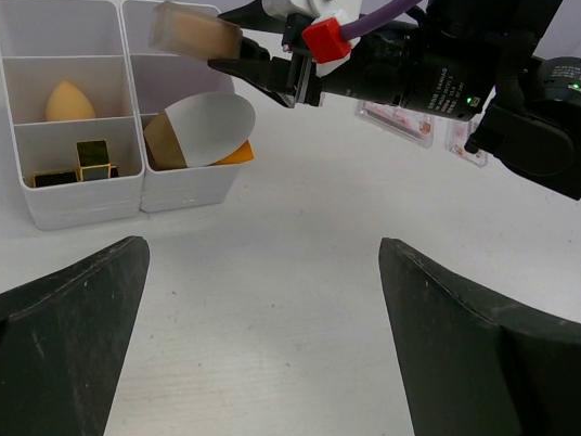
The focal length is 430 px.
Input: Would moving the gripper rightward in the image take it from the bottle @ 196,30 toward the beige sponge?
Output: No
Input: If the bottle @ 196,30 tows the beige sponge behind it, which way is the pair heading in the image, left or right?
Output: Right
